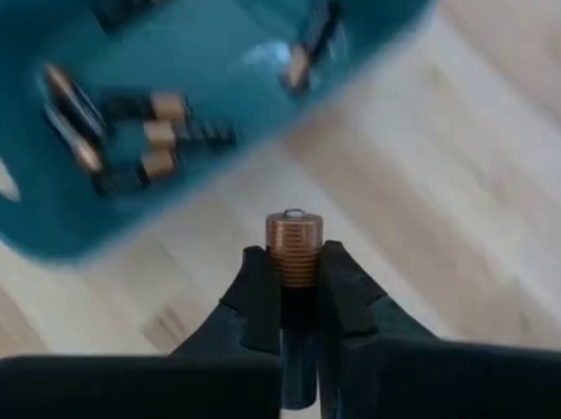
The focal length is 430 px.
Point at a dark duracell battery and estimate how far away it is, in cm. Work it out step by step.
Position in the image: (319, 29)
Endpoints: (288, 88), (332, 1)
Size in the image = sqrt((332 - 288)**2 + (88 - 1)**2) = 97 px
True size ~ 5.1 cm
Depth = focal length * true size / size in the image = 430 * 5.1 / 97 = 22.6 cm
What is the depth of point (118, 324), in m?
0.249
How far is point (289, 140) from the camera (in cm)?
23.4
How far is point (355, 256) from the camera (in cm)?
23.0
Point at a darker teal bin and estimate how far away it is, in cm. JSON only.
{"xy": [203, 50], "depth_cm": 23.7}
